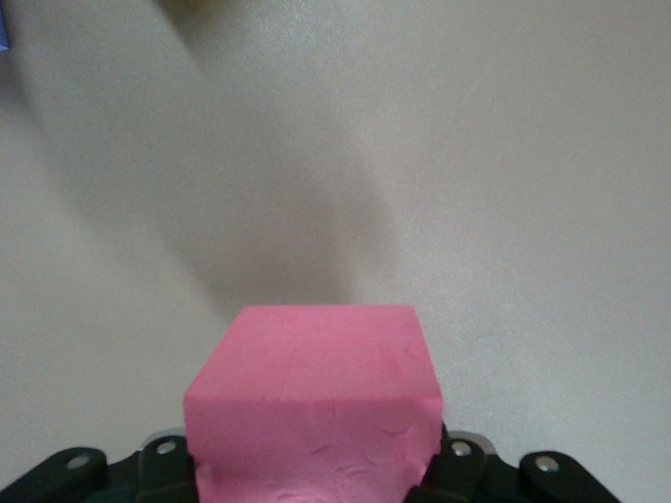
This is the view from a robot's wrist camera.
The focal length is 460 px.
Checking: how far is the red block seen at (316, 422) from my camera right now in centimeters? Tell me briefly.

Somewhere near 10.5 centimeters.

Checking: how far is pixel (618, 435) from my camera right now in centimeters? Tell me briefly.

Somewhere near 23.7 centimeters.

Checking: how far is pixel (477, 255) from my camera right now in centimeters? Tell me briefly.

Somewhere near 22.5 centimeters.

Checking: how far is pixel (512, 356) from my camera right now in centimeters? Tell me briefly.

Somewhere near 23.2 centimeters.

Checking: how far is pixel (254, 404) from my camera right now in centimeters? Tell me briefly.

Somewhere near 10.5 centimeters.

Checking: how far is pixel (383, 38) from my camera right now in centimeters? Tell me briefly.

Somewhere near 21.1 centimeters.

For pixel (67, 340) and pixel (504, 28), whose distance to the camera is larger? Tell me briefly.

Pixel (67, 340) is the farther one.

